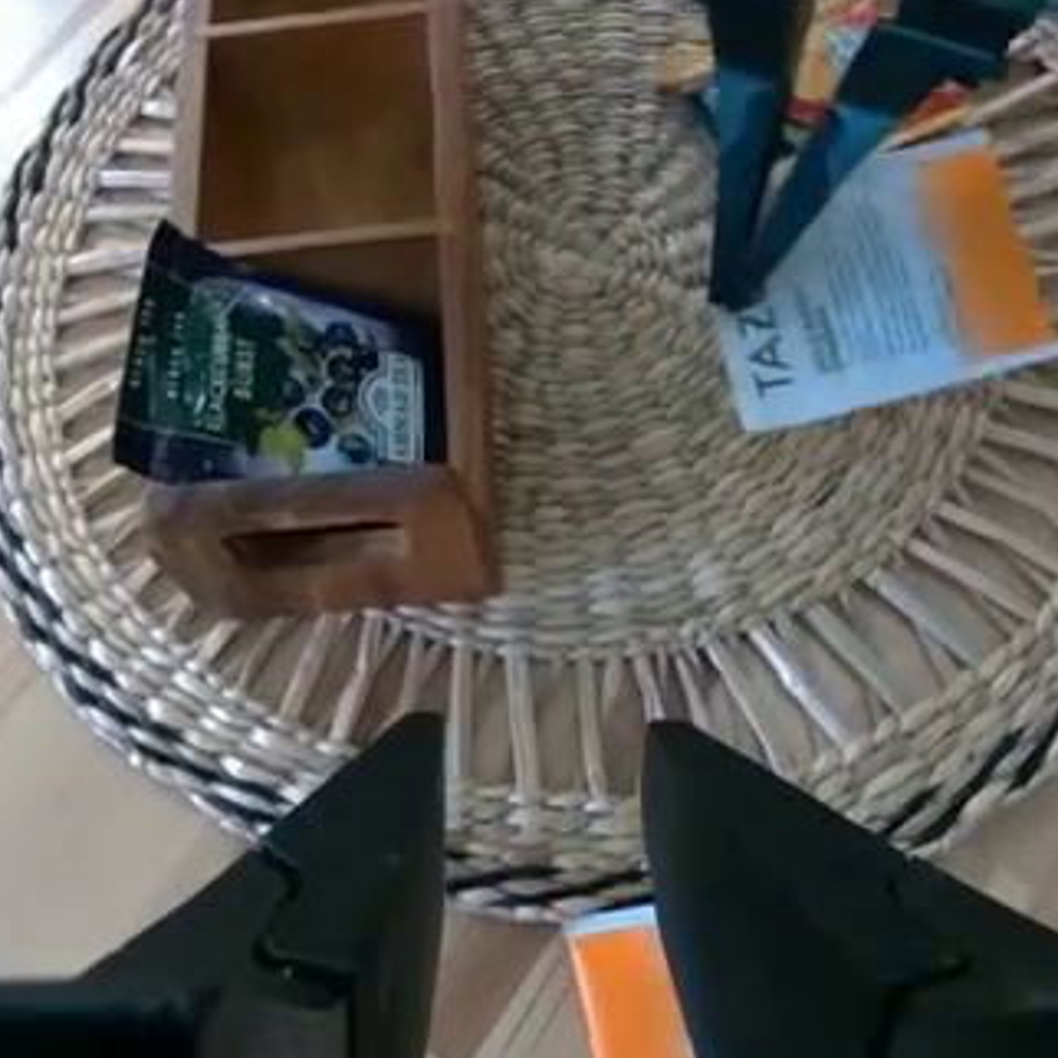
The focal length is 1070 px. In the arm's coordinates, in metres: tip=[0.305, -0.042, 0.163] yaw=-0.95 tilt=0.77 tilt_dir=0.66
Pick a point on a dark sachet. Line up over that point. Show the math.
Dark sachet: pixel (257, 363)
Where the gripper would land: (537, 942)
Error right in the image ≈ -0.063 m
Error up in the image ≈ 0.126 m
Image right, in the arm's axes = (cos(yaw), sin(yaw)) = (cos(-0.95), sin(-0.95)) = (0.582, -0.813)
Image up, in the arm's axes = (-sin(yaw), cos(yaw)) = (0.813, 0.582)
Move = error right × image right + error up × image up = -0.063 × (0.582, -0.813) + 0.126 × (0.813, 0.582) = (0.066, 0.125) m
Target = tip + move = (0.305, -0.042) + (0.066, 0.125) = (0.371, 0.083) m
Distance to move = √(0.066² + 0.125²) = 0.141 m
Lined up to begin with (within 0.02 m)? 0.141 ≥ 0.02, so no
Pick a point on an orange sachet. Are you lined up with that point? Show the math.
Orange sachet: pixel (629, 1036)
Where the gripper would land: (537, 942)
Error right in the image ≈ 0.021 m
Error up in the image ≈ -0.021 m
Image right, in the arm's axes = (cos(yaw), sin(yaw)) = (cos(-0.95), sin(-0.95)) = (0.582, -0.813)
Image up, in the arm's axes = (-sin(yaw), cos(yaw)) = (0.813, 0.582)
Move = error right × image right + error up × image up = 0.021 × (0.582, -0.813) + (-0.021) × (0.813, 0.582) = (-0.005, -0.029) m
Target = tip + move = (0.305, -0.042) + (-0.005, -0.029) = (0.300, -0.071) m
Distance to move = √((-0.005)² + (-0.029)²) = 0.029 m
Lined up (within 0.02 m)? 0.029 ≥ 0.02, so no
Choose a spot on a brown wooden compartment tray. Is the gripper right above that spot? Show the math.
Brown wooden compartment tray: pixel (326, 185)
Where the gripper would land: (537, 942)
Error right in the image ≈ -0.057 m
Error up in the image ≈ 0.214 m
Image right, in the arm's axes = (cos(yaw), sin(yaw)) = (cos(-0.95), sin(-0.95)) = (0.582, -0.813)
Image up, in the arm's axes = (-sin(yaw), cos(yaw)) = (0.813, 0.582)
Move = error right × image right + error up × image up = -0.057 × (0.582, -0.813) + 0.214 × (0.813, 0.582) = (0.141, 0.171) m
Target = tip + move = (0.305, -0.042) + (0.141, 0.171) = (0.446, 0.129) m
Distance to move = √(0.141² + 0.171²) = 0.222 m
Lined up (within 0.02 m)? 0.222 ≥ 0.02, so no
